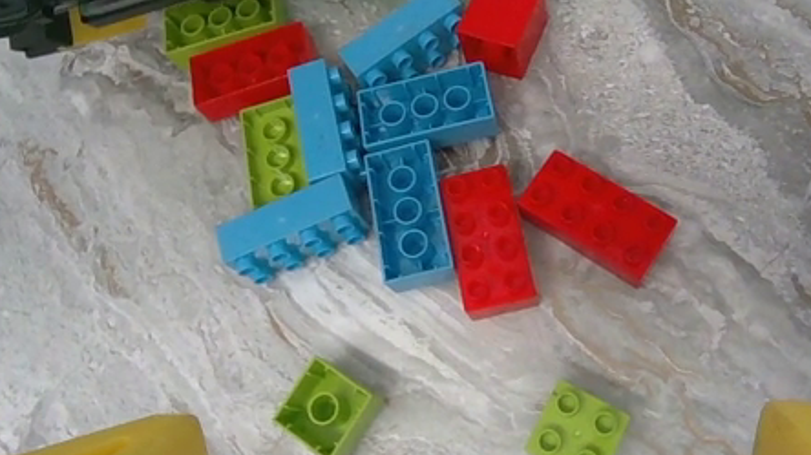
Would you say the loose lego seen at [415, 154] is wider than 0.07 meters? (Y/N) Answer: N
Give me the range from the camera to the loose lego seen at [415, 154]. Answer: 33.9 centimeters
